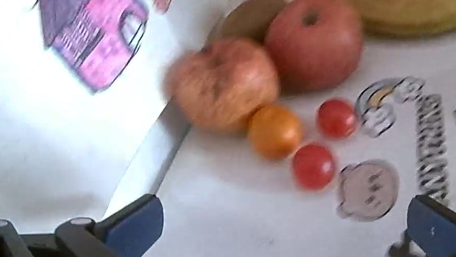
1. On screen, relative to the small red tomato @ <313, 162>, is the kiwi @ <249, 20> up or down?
Up
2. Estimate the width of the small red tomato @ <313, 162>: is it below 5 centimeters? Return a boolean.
True
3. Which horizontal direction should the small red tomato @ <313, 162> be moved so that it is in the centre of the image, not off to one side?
Left
